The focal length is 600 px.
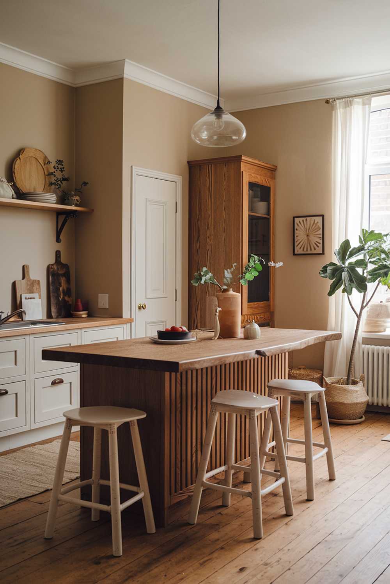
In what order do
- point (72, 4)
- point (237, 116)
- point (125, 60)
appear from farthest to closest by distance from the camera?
point (237, 116) > point (125, 60) > point (72, 4)

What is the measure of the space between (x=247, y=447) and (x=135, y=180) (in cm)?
245

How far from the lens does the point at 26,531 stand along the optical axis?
2787 millimetres

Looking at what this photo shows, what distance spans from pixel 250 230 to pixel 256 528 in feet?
10.5

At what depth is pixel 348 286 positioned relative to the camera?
4.81 meters

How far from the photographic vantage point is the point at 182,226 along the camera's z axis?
5.54 meters

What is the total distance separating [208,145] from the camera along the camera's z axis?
3.29 m

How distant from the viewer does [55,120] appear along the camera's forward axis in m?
4.95

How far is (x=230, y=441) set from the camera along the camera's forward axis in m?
3.11

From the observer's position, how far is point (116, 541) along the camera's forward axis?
8.25 feet

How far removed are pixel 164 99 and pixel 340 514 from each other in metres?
3.78

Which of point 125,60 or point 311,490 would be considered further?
point 125,60

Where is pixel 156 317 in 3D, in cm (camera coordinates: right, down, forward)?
(-34, 22, 525)

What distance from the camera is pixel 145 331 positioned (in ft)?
16.8

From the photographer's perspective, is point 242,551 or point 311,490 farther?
point 311,490

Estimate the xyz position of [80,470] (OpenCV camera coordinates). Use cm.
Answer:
(-59, 93, 311)

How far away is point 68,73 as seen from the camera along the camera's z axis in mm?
4992

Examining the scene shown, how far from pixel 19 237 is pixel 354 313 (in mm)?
2839

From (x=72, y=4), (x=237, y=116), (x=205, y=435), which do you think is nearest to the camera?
(x=205, y=435)

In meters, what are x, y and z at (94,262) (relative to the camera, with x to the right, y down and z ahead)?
(-0.85, -0.25, 5.04)

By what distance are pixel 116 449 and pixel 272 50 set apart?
3372 millimetres

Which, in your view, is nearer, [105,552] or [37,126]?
[105,552]

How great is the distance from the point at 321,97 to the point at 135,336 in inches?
108
